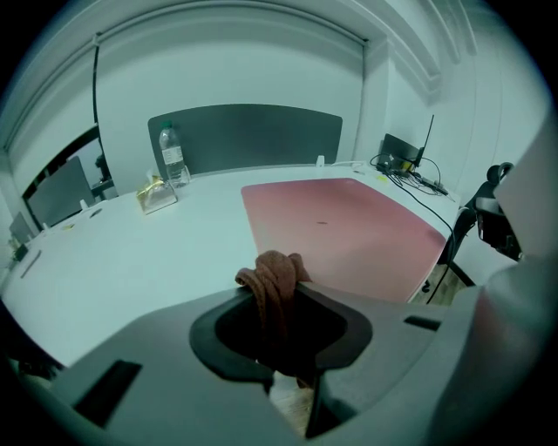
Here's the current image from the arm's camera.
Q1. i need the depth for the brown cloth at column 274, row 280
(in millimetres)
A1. 97 mm

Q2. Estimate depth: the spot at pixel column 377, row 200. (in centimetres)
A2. 33.5 cm

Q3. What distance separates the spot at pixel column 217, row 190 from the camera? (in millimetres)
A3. 355 mm

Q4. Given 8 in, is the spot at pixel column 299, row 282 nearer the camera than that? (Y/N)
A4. Y

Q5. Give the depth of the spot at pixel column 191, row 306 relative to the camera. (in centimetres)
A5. 6.3 cm

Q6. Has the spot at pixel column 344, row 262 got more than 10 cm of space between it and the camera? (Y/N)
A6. Y

